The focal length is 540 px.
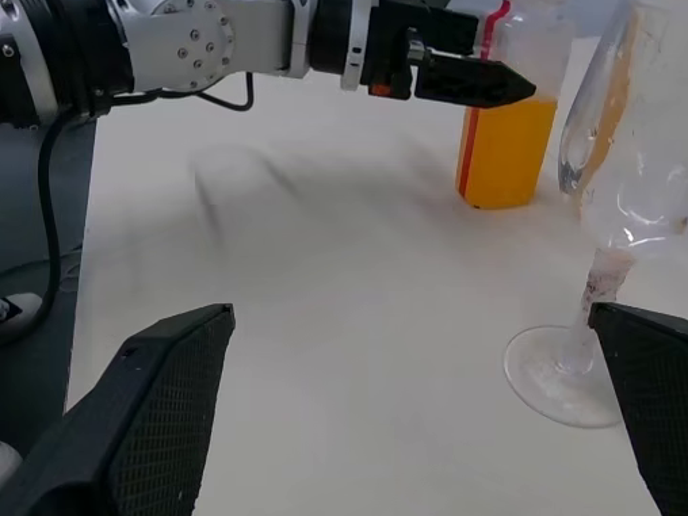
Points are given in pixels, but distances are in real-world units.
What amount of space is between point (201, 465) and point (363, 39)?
0.970 feet

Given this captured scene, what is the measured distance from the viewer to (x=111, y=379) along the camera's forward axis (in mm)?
69

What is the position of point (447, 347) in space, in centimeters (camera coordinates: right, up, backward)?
(5.5, -4.7, -28.1)

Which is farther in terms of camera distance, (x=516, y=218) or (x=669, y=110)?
(x=516, y=218)

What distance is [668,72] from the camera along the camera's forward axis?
0.554 ft

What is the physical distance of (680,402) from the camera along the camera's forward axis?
0.245ft

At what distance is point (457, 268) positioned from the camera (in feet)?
1.103

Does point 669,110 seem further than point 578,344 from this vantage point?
No

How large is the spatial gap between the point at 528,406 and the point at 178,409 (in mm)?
213

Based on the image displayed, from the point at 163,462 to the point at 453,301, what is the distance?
25.7 cm

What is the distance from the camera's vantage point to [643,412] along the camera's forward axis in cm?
8.4

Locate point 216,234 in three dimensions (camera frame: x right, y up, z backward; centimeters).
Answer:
(-8.6, 1.6, -36.5)

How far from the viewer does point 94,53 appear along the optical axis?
28.9 centimetres

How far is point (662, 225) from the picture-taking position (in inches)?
7.59

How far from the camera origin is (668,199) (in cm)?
18.7

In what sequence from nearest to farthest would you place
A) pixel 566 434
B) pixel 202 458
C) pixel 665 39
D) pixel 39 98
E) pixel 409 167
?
pixel 202 458, pixel 665 39, pixel 566 434, pixel 39 98, pixel 409 167

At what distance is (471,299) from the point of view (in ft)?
1.022

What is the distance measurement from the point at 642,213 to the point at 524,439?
111 millimetres

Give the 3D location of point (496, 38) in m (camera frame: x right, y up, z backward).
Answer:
(0.097, 0.140, -0.338)

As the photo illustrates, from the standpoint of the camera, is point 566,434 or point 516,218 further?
point 516,218

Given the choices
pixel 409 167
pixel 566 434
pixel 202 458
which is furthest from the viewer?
pixel 409 167

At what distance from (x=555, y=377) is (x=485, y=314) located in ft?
0.175

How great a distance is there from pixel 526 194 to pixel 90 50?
0.980 ft
